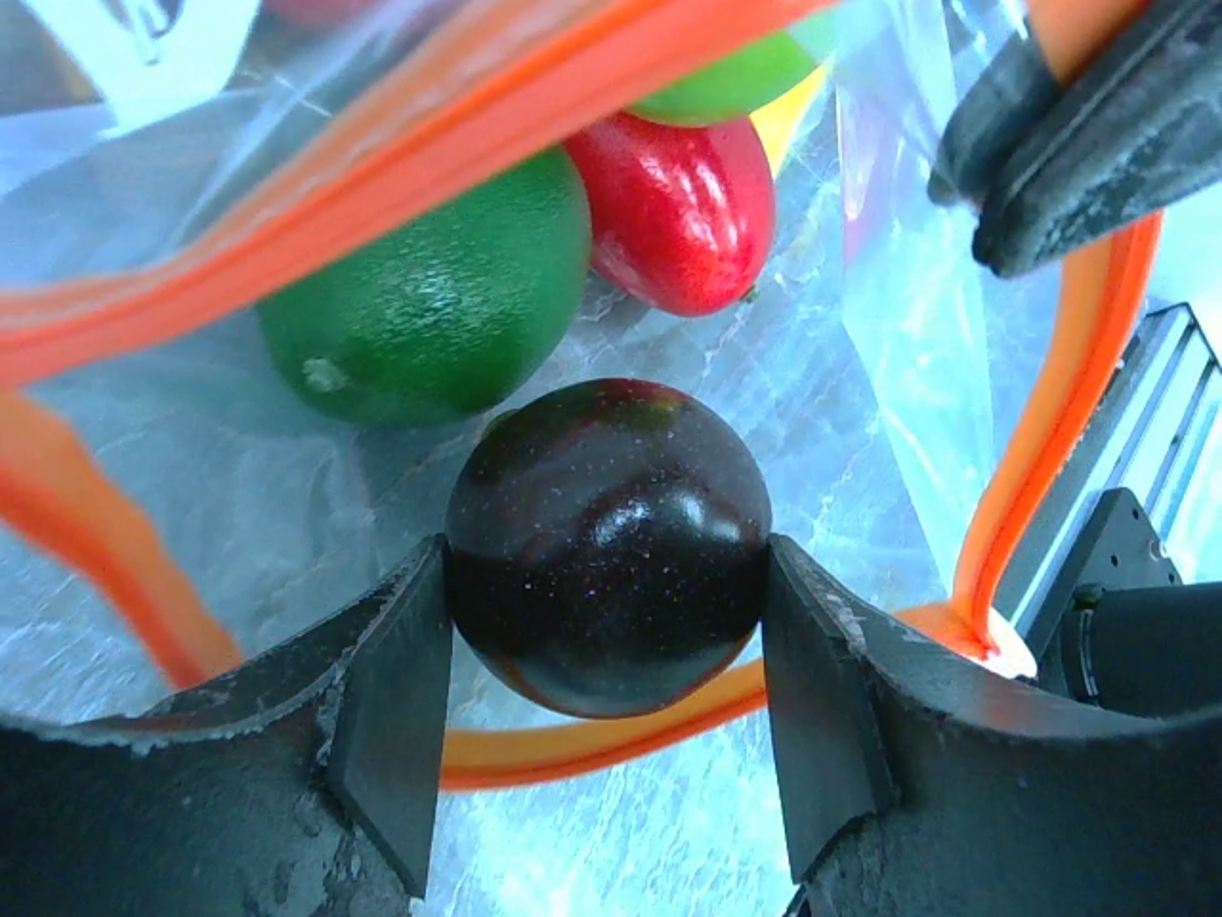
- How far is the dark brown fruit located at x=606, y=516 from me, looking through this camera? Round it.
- 12 cm.
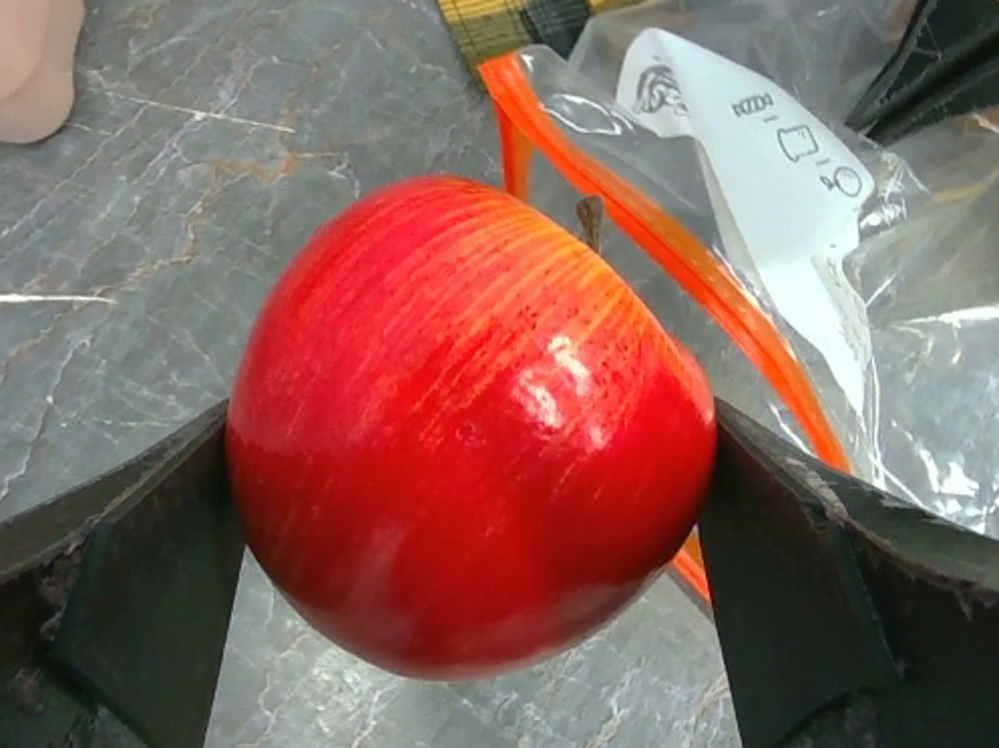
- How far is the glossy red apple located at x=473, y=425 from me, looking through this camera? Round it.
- 10 cm.
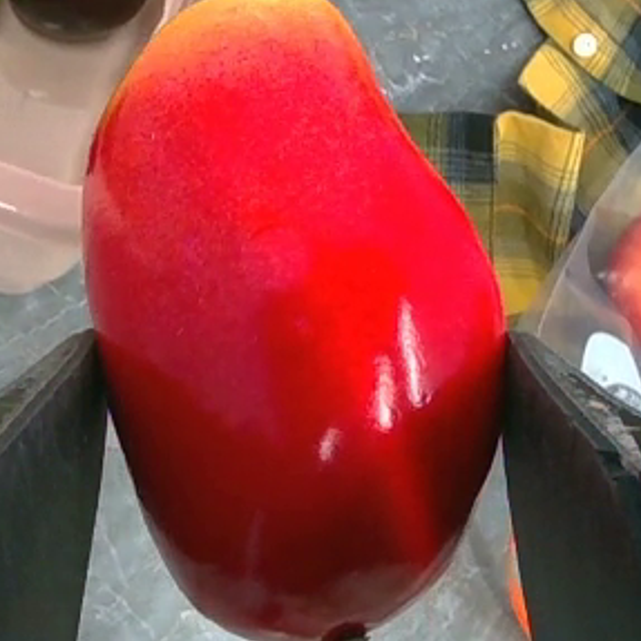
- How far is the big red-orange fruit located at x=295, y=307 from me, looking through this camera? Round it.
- 12 cm.
